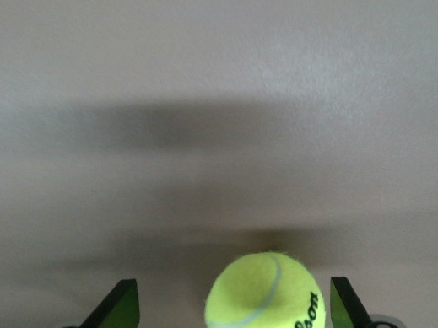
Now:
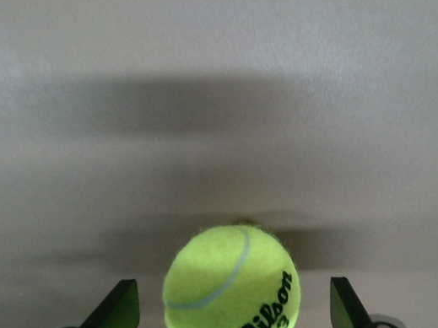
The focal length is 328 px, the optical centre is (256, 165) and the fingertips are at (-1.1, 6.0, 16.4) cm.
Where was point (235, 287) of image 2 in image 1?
[272, 308]
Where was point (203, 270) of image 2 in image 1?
[243, 293]
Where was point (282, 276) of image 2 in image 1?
[310, 296]
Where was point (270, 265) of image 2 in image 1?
[300, 287]
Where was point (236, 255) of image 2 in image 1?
[271, 279]
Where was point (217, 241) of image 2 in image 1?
[253, 267]
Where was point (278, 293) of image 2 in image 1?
[308, 312]
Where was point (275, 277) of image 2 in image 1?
[305, 298]
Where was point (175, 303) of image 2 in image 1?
[220, 323]
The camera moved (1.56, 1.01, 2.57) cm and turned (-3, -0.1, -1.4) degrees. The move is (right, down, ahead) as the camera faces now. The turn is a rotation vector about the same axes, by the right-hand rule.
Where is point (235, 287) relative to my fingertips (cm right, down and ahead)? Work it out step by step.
Same point in image 1: (272, 308)
Lens distortion: small
Corrected for the turn = (272, 308) rotated by (3, 0.1, 1.4) degrees = (269, 288)
Shift in x = 269 - 235 = 34 px
Pixels from centre = 269 - 256 = 13 px
Depth = (focal length × move right - pixels from centre × move ahead) / shift = (328 × 1.56 - 13 × 2.57) / 34 = (511.68 - 33.41) / 34 = 478.27 / 34 = 14.1 cm
Right of the camera = (x - centre x) × depth / focal length = (235 - 256) × 14.1 / 328 = -0.9 cm
Down from the camera = (y - centre y) × depth / focal length = (287 - 165) × 14.1 / 328 = 5.2 cm
Offset = (right, down, depth) - fingertips = (-0.9, 5.2, 14.1) - (-1.1, 6.0, 16.4) = (0.2, -0.8, -2.3) cm
Between the fingers? yes
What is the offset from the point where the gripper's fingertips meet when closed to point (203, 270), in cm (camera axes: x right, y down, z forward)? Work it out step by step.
Same point in image 1: (243, 293)
Lens distortion: small
Corrected for the turn = (243, 293) rotated by (3, 0.1, 1.4) degrees = (241, 273)
Shift in x = 241 - 203 = 38 px
Pixels from centre = 241 - 256 = -15 px
Depth = (focal length × move right - pixels from centre × move ahead) / shift = (328 × 1.56 - (-15) × 2.57) / 38 = (511.68 - (-38.55)) / 38 = 550.23 / 38 = 14.5 cm
Right of the camera = (x - centre x) × depth / focal length = (203 - 256) × 14.5 / 328 = -2.3 cm
Down from the camera = (y - centre y) × depth / focal length = (270 - 165) × 14.5 / 328 = 4.6 cm
Offset = (right, down, depth) - fingertips = (-2.3, 4.6, 14.5) - (-1.1, 6.0, 16.4) = (-1.2, -1.4, -1.9) cm
Between the fingers? maybe
